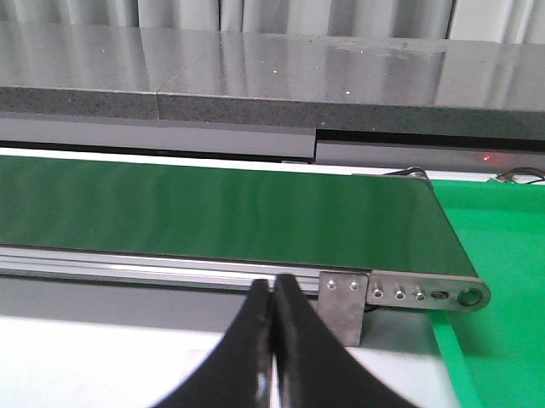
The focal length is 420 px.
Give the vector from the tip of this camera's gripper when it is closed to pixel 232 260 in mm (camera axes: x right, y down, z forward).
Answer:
(-32, 15, 180)

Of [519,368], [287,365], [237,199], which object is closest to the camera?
[287,365]

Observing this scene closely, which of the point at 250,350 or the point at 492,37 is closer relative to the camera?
the point at 250,350

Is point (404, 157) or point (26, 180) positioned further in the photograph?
point (404, 157)

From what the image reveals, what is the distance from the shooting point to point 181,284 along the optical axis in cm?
31.1

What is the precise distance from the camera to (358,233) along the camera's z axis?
1.067 feet

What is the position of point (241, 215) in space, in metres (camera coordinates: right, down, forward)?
(-0.029, 0.017, 0.348)

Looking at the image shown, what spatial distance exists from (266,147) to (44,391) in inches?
15.29

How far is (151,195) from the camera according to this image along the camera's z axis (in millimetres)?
375

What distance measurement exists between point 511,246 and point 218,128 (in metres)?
0.377

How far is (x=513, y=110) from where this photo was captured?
1.699ft

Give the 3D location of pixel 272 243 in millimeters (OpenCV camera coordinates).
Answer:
(-3, 37, 314)

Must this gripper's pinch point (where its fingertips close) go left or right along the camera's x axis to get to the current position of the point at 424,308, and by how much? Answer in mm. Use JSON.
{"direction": "right", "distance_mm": 105}

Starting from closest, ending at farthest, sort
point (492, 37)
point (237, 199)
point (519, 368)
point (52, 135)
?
point (519, 368) → point (237, 199) → point (52, 135) → point (492, 37)

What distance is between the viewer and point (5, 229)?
1.070ft

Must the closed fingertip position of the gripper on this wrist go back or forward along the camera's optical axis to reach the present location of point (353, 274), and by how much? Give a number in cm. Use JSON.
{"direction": "forward", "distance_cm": 16.8}

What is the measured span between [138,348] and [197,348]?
0.145 ft

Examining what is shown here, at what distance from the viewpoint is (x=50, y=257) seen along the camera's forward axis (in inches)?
12.12

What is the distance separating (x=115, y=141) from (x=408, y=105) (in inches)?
15.87

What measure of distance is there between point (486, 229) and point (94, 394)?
392 millimetres

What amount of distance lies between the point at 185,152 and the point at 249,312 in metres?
0.529

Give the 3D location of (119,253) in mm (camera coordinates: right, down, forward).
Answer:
(-114, 43, 305)

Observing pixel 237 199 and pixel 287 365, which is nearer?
pixel 287 365

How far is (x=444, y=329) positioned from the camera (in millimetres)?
287

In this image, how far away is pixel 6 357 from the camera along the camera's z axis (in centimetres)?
30.3

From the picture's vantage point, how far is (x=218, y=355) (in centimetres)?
7.6

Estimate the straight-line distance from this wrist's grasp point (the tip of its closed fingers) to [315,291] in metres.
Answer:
0.188
